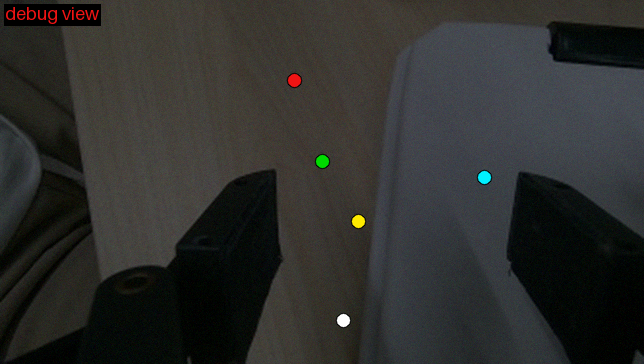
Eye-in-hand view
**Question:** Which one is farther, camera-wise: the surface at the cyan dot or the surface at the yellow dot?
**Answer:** the surface at the yellow dot

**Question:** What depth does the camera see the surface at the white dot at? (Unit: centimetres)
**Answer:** 14.6 centimetres

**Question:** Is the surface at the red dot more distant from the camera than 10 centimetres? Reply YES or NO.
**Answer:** YES

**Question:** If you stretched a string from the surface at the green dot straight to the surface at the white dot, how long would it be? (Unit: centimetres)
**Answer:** 6.1 centimetres

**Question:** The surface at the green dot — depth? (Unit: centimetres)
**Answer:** 17.0 centimetres

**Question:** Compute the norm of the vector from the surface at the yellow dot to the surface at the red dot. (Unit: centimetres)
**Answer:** 7.1 centimetres

